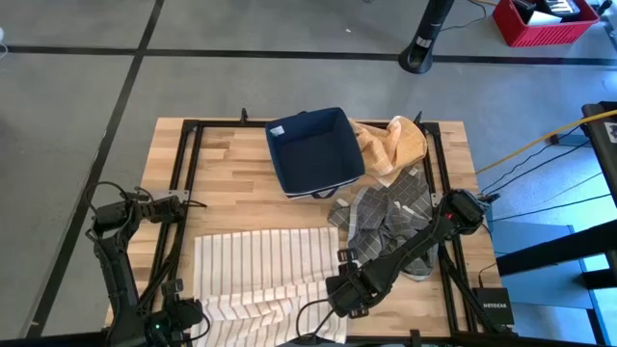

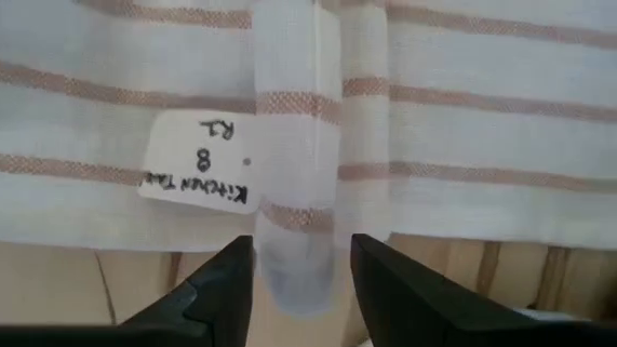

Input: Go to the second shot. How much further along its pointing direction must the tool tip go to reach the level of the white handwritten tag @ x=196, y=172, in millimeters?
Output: 29 mm
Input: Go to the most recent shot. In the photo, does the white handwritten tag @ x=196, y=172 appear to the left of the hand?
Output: Yes
